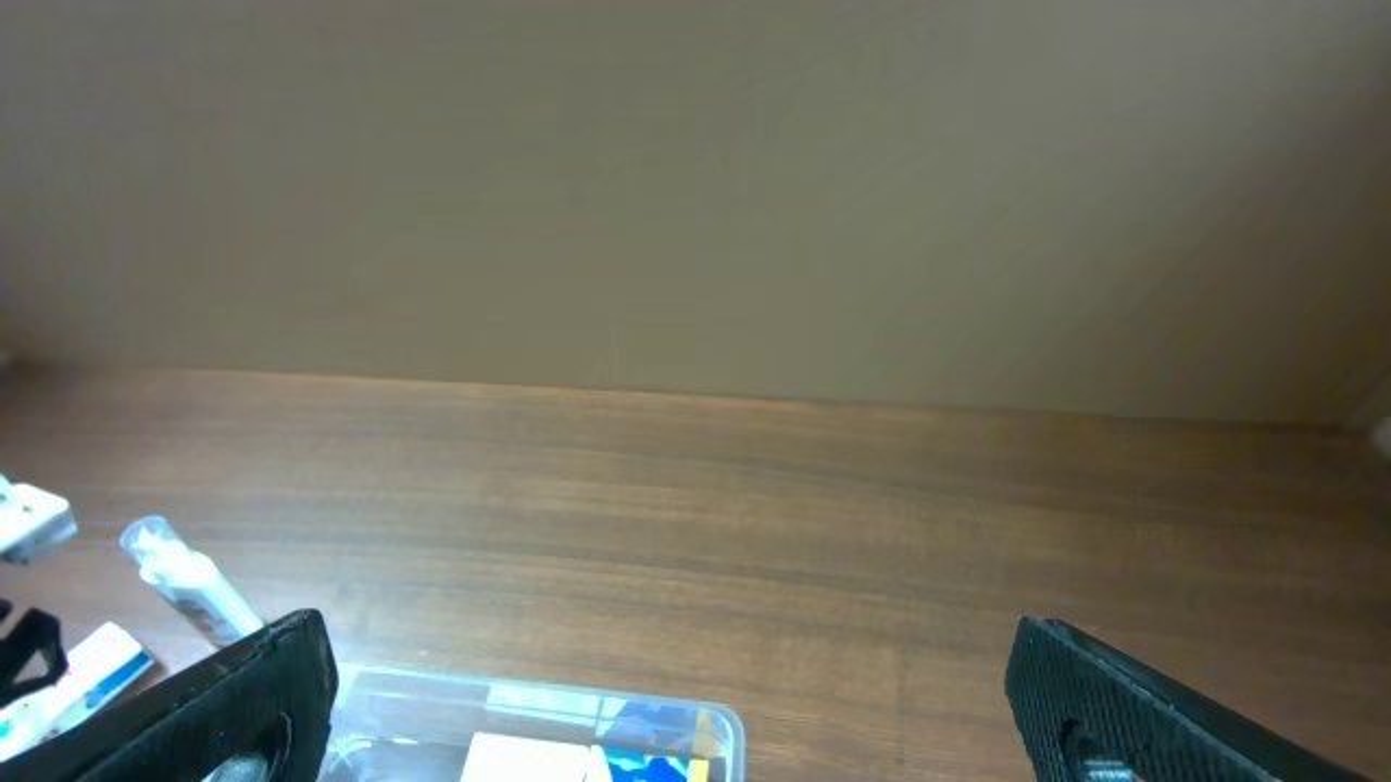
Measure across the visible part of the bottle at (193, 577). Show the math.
True size ~ 4.1 cm
Edge pixels: (171, 602), (209, 561)
Size in the image = sqrt((209 - 171)**2 + (602 - 561)**2) = 56 px
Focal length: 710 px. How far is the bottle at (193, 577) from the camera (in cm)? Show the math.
Distance = focal length * true size / size in the image = 710 * 4.1 / 56 = 52.0 cm
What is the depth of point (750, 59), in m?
0.543
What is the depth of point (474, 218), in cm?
67.7
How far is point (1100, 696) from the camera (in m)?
0.076
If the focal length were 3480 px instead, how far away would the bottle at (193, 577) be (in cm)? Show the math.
Distance = focal length * true size / size in the image = 3480 * 4.1 / 56 = 254.8 cm
